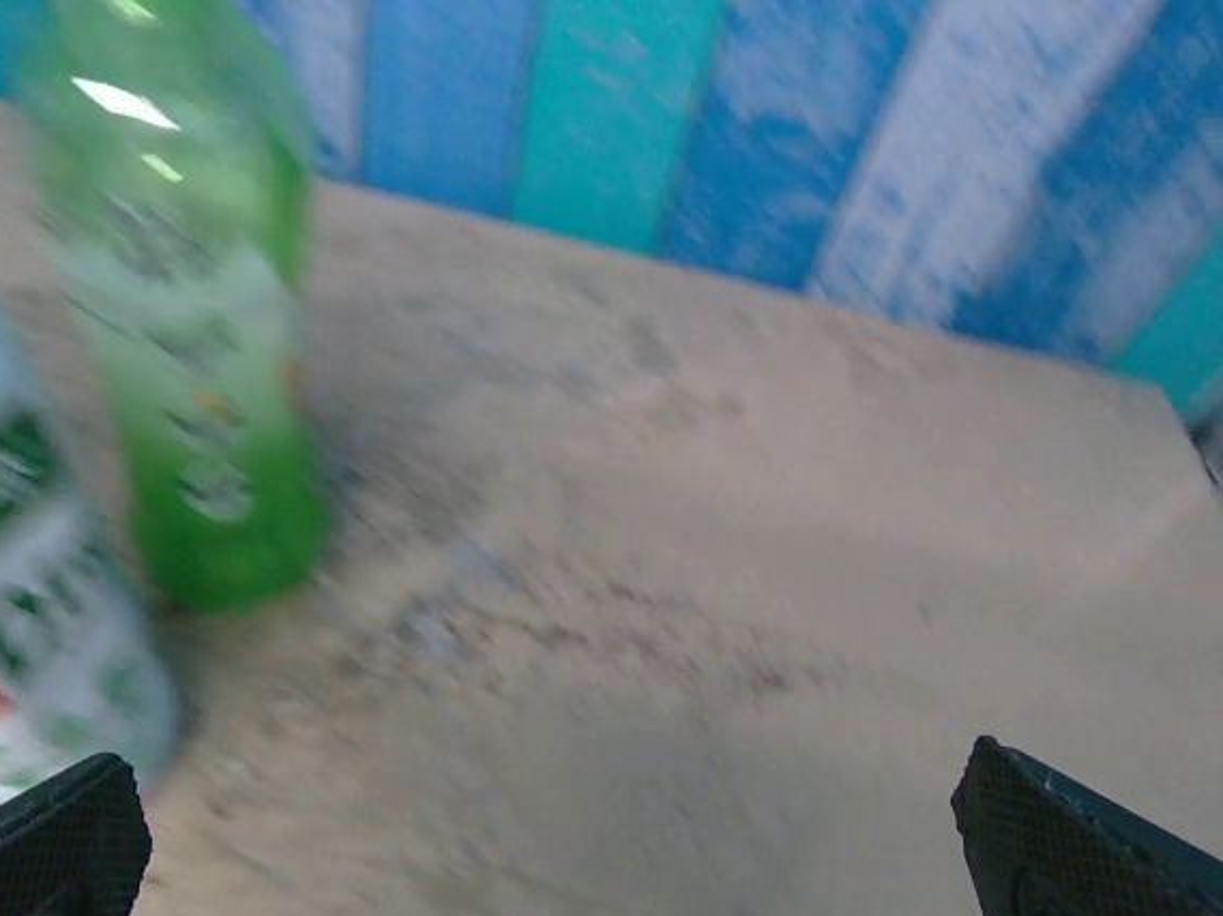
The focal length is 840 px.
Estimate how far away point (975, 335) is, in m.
0.515
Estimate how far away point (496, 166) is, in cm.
49.9
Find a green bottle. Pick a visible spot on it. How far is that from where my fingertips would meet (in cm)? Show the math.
Where the fingertips would meet: at (549, 796), depth: about 9.6 cm
Green bottle: at (172, 138), depth: about 17.4 cm
Ahead = object depth - fingertip depth = 17.4 - 9.6 = 7.8 cm
Right of the fingertips: about -7.8 cm
Down from the fingertips: about -11.0 cm
Total distance = sqrt(ahead^2 + right^2 + down^2) = sqrt(7.8^2 + (-7.8)^2 + (-11.0)^2) = 15.6 cm
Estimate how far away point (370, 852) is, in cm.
25.2
